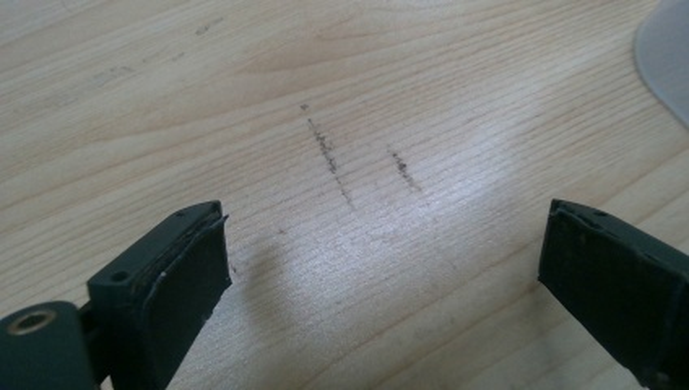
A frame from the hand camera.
line length the surface at (358, 99) to the surface at (301, 103) = 2.1cm.
the surface at (273, 345) / the box @ (667, 56) distance = 16.4cm.
the box @ (667, 56) camera depth = 12.3cm.
the surface at (273, 345) compared to the surface at (301, 103), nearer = The surface at (273, 345).
point-to-point distance the surface at (106, 138)–the surface at (460, 317) = 13.5cm.
